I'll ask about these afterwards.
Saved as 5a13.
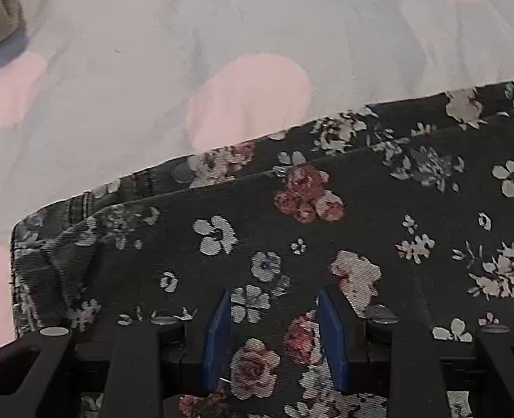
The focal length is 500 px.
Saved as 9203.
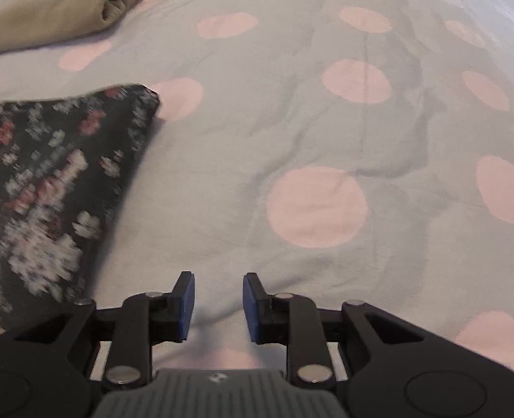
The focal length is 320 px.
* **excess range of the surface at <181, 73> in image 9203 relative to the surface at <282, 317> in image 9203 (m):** 0.22
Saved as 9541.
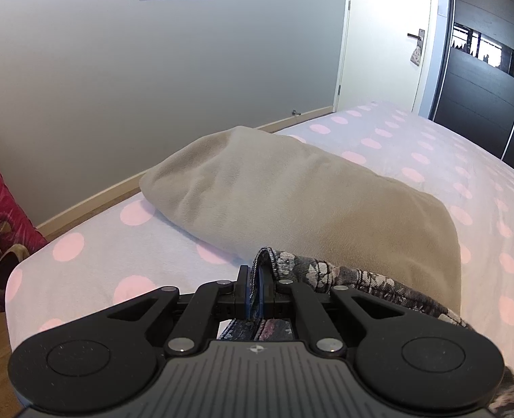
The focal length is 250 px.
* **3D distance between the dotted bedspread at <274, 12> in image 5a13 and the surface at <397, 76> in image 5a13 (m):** 0.10
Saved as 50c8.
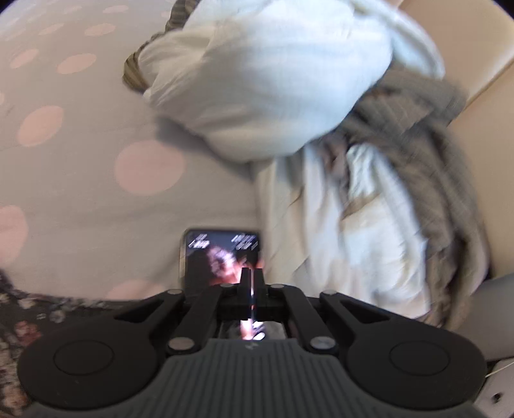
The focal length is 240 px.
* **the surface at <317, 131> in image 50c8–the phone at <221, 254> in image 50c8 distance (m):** 0.13
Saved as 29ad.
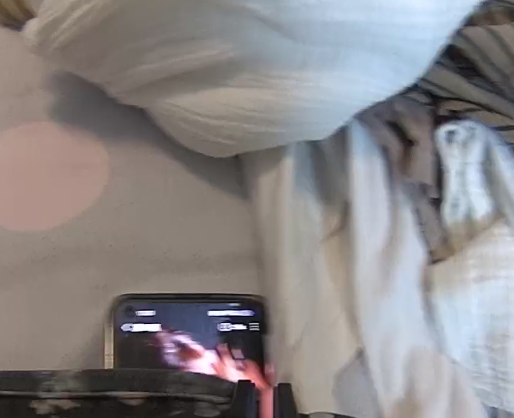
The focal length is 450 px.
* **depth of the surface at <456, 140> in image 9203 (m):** 0.26
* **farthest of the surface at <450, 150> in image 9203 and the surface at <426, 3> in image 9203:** surface at <426, 3> in image 9203
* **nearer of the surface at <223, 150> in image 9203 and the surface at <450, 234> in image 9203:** surface at <450, 234> in image 9203
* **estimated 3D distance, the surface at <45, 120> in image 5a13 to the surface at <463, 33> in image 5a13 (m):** 0.29
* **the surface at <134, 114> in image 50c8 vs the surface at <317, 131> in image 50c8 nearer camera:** surface at <317, 131> in image 50c8
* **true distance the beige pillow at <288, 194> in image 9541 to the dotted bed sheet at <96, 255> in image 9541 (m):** 0.33
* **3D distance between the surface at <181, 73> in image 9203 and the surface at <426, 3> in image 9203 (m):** 0.43
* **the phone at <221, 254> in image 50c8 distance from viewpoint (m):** 0.21
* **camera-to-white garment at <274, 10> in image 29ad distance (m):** 0.16
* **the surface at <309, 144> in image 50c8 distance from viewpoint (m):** 0.22
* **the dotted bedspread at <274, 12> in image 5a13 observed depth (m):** 0.34
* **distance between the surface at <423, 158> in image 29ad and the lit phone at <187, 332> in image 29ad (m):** 0.13
